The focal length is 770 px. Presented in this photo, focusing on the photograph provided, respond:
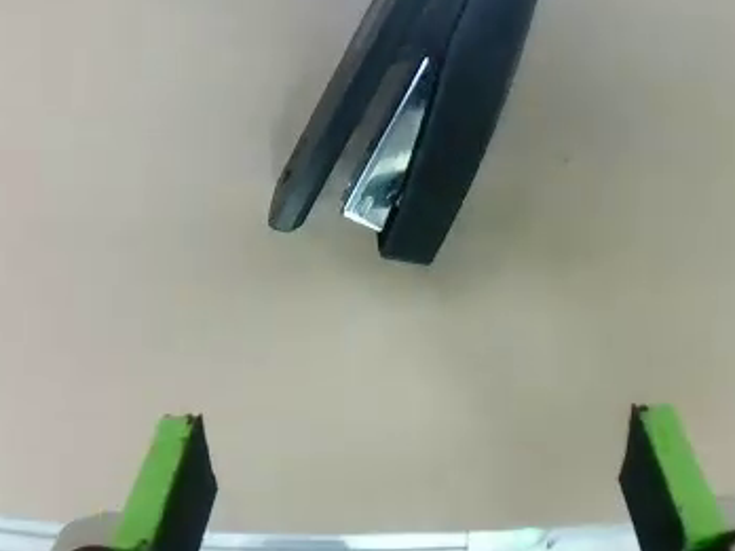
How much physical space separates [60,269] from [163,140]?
69mm

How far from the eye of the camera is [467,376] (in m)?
0.292

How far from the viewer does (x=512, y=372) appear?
0.953 feet

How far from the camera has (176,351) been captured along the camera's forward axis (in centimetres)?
28.9

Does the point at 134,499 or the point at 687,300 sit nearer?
the point at 134,499

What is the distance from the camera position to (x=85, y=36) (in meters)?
0.233

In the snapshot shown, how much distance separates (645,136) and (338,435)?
0.167 metres

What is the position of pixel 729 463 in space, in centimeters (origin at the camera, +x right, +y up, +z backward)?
(16.4, -8.8, -31.4)

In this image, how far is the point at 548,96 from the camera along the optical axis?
0.241 m

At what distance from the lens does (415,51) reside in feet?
0.684

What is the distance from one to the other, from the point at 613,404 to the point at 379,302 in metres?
0.107

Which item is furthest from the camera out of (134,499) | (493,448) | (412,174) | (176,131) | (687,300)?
(493,448)

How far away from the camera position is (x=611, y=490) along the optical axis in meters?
0.320

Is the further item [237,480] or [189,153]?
[237,480]

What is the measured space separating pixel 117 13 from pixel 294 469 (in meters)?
0.195

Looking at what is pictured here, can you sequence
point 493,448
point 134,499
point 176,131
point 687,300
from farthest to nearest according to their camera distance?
point 493,448 > point 687,300 > point 176,131 > point 134,499

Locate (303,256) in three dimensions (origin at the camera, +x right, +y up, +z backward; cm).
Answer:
(-2.3, 0.7, -26.9)

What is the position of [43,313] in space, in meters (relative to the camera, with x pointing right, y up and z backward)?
(-0.128, -0.016, -0.283)

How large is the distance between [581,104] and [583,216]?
41 mm

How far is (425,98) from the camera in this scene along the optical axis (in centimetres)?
21.7

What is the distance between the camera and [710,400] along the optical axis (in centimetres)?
29.7

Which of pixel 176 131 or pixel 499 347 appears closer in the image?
pixel 176 131

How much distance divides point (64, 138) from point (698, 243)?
0.762ft
